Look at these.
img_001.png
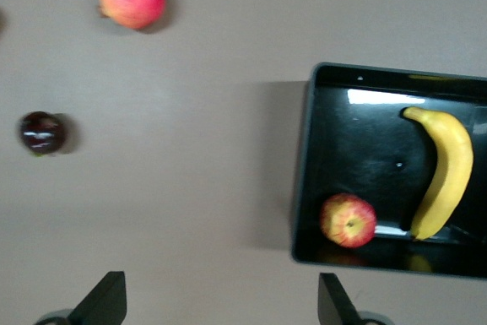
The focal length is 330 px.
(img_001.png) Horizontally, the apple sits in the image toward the right.
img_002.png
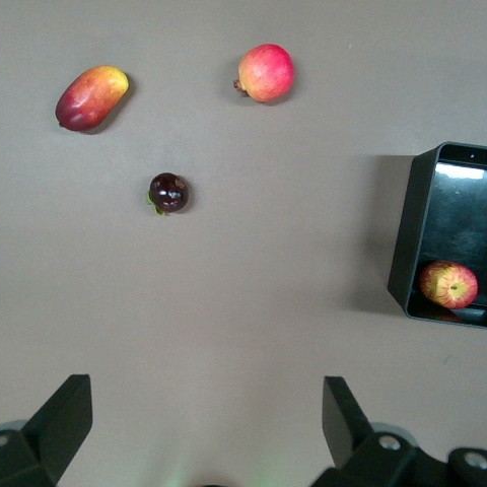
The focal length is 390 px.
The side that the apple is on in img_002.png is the right.
